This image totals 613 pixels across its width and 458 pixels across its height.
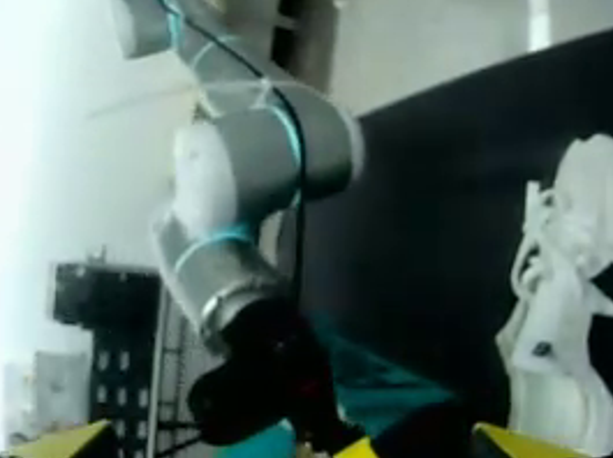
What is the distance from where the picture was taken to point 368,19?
2468mm

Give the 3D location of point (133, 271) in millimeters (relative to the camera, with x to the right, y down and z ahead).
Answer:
(-1022, 248, 2752)

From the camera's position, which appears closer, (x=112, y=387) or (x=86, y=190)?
(x=112, y=387)

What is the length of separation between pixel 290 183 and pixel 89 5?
3175 mm

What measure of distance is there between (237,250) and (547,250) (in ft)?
0.904

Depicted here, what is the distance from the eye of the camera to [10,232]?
8.940 ft

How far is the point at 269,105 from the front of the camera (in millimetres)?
508

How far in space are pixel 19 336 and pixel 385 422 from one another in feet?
10.053

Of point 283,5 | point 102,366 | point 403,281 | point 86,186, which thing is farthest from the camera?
point 283,5

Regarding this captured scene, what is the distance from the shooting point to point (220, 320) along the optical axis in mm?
400

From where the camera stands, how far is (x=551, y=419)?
31.7cm

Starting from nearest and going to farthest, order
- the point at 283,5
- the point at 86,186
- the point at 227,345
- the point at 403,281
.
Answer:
the point at 227,345
the point at 403,281
the point at 86,186
the point at 283,5

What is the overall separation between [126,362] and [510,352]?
2792 millimetres

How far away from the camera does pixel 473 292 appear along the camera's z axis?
521 mm

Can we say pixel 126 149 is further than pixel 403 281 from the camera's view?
Yes

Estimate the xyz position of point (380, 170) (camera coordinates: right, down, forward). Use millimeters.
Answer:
(114, -91, 743)

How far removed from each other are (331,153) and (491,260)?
0.208 metres

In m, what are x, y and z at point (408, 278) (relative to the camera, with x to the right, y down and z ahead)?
(0.135, 0.065, 0.636)

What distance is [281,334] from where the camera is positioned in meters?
0.366

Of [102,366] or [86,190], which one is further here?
[86,190]

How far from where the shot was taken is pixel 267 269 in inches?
17.73

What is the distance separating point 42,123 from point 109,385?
1719mm

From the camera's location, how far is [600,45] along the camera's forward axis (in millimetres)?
391
